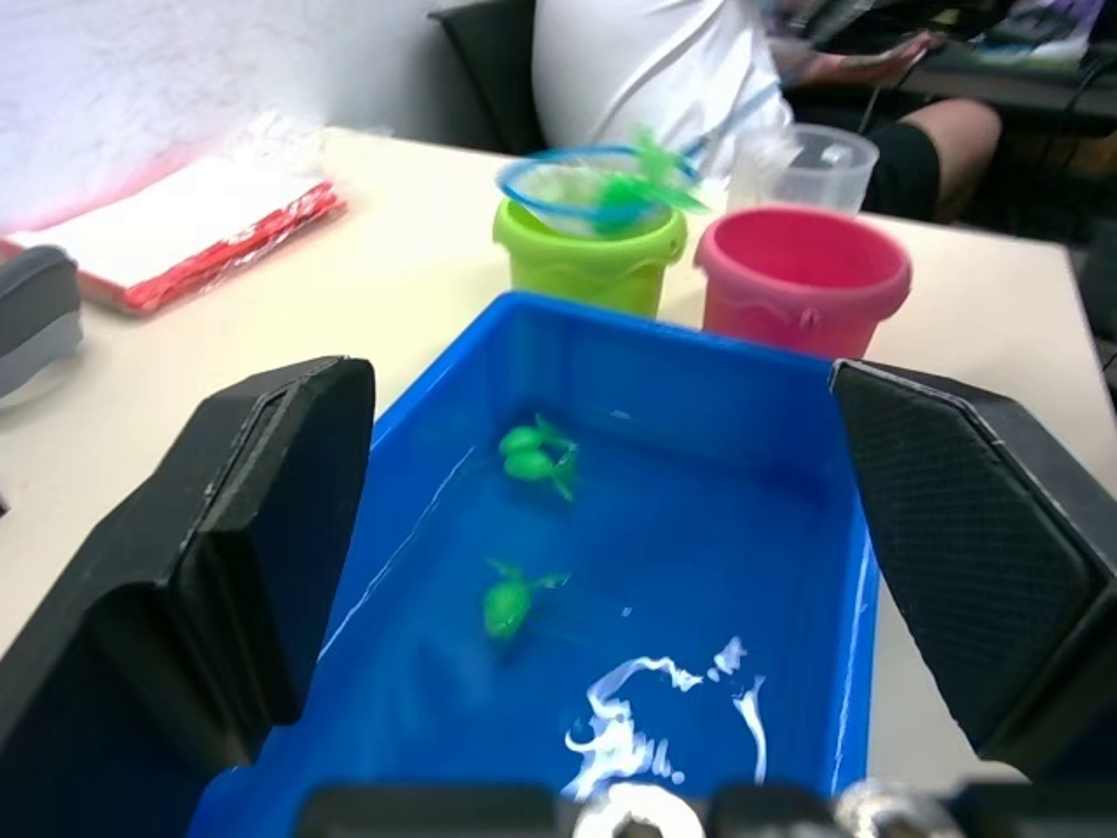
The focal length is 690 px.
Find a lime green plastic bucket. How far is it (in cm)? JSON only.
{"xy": [615, 271], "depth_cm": 37.0}
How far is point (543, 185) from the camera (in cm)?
42.0
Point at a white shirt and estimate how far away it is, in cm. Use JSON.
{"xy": [716, 68], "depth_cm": 94.9}
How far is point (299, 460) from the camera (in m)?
0.07
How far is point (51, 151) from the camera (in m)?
0.58
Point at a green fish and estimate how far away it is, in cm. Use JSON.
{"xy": [533, 463], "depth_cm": 32.9}
